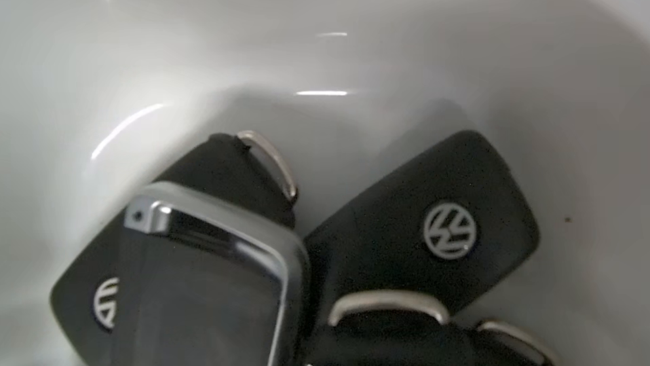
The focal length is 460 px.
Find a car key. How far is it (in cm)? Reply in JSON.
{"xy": [442, 229], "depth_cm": 10.5}
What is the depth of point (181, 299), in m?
0.10
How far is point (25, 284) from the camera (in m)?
0.12
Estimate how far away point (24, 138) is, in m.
0.10
